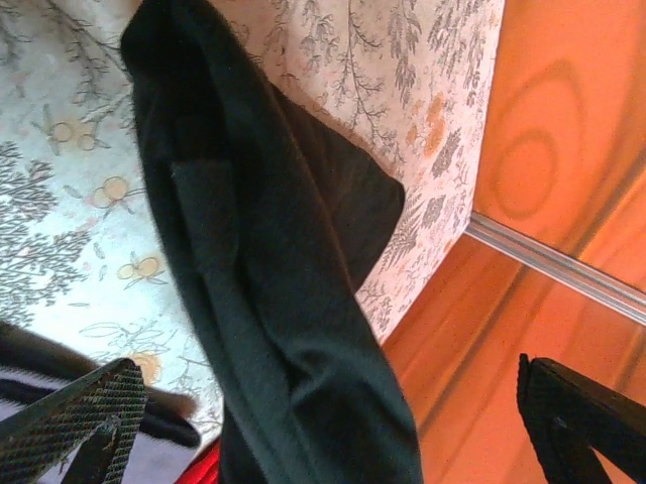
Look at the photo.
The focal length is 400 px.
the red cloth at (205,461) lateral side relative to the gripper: Left
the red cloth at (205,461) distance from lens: 33 cm
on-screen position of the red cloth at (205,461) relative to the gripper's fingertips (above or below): Below
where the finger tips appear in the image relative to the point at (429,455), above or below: Above
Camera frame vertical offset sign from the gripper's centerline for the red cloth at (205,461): Down
